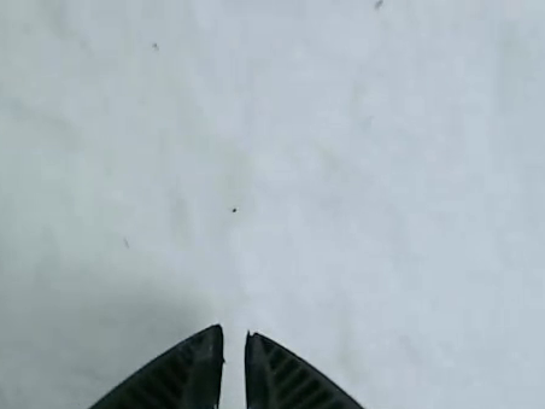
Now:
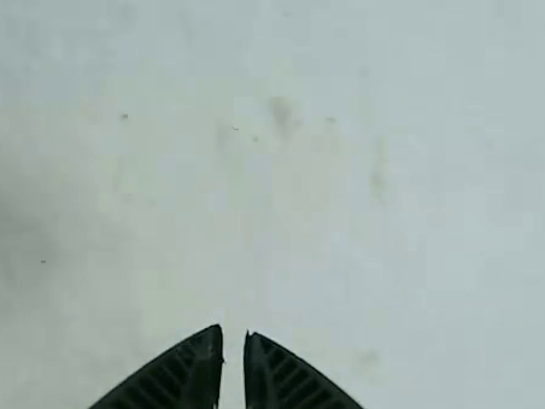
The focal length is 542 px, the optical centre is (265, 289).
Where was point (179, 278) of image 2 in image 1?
[323, 230]
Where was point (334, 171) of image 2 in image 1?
[533, 99]
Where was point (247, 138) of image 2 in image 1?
[423, 48]
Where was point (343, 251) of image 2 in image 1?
[541, 206]
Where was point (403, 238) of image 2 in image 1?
out of view
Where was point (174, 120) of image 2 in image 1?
[329, 18]
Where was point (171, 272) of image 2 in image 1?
[314, 221]
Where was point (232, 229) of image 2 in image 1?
[396, 169]
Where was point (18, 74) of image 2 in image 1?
out of view
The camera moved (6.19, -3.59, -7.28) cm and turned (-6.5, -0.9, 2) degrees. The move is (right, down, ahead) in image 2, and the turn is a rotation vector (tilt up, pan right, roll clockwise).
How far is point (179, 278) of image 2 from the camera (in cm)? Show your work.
Match in image 1: (323, 230)
Lens distortion: small
Without the rotation = (323, 230) rotated by (6.5, 0.9, -2) degrees = (330, 164)
Shift in x = 330 − 179 = 151 px
Pixels from centre = 330 − 265 = 65 px
Depth = (focal length × move right − pixels from centre × move ahead) / shift = (542 × 6.19 − 65 × (-7.28)) / 151 = (3354.98 − (-473.2)) / 151 = 3828.18 / 151 = 25.4 cm
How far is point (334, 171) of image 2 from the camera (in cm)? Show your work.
Match in image 1: (533, 99)
Lens distortion: small
Without the rotation = (533, 99) rotated by (6.5, 0.9, -2) degrees = (549, 15)
Shift in x = 549 − 334 = 215 px
Pixels from centre = 549 − 265 = 284 px
Depth = (focal length × move right − pixels from centre × move ahead) / shift = (542 × 6.19 − 284 × (-7.28)) / 215 = (3354.98 − (-2067.52)) / 215 = 5422.5 / 215 = 25.2 cm
